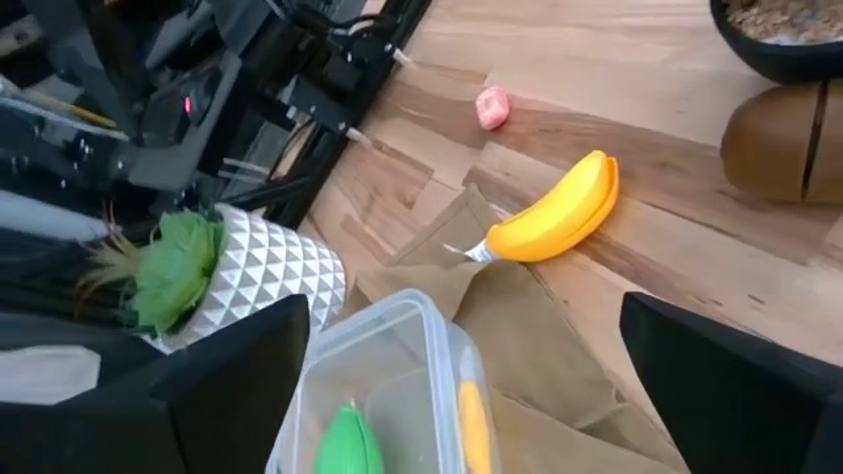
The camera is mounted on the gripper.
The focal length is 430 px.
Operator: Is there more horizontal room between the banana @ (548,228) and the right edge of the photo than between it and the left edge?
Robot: no
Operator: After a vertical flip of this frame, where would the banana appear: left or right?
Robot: right
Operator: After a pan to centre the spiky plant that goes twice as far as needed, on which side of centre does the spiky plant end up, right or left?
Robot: right
